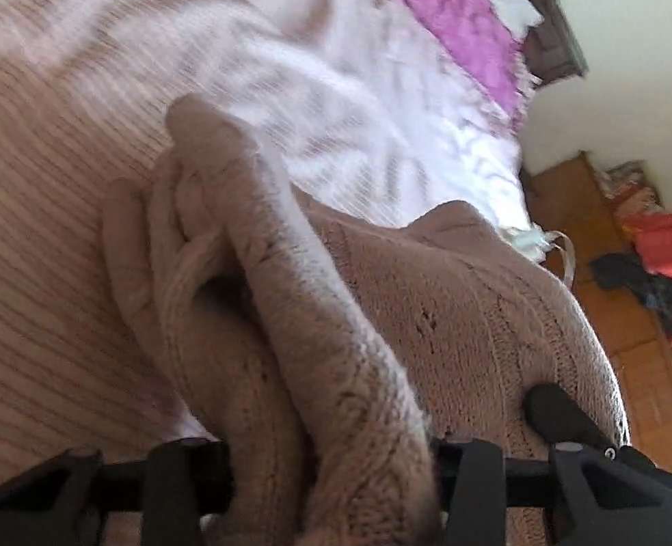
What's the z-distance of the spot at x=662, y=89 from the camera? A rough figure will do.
2.20 meters

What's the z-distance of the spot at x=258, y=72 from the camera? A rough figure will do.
0.39 meters

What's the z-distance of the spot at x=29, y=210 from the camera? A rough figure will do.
0.17 meters

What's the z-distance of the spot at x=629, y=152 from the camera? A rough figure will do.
2.53 meters

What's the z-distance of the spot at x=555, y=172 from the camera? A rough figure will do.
2.64 meters

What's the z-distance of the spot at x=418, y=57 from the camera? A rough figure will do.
1.12 meters

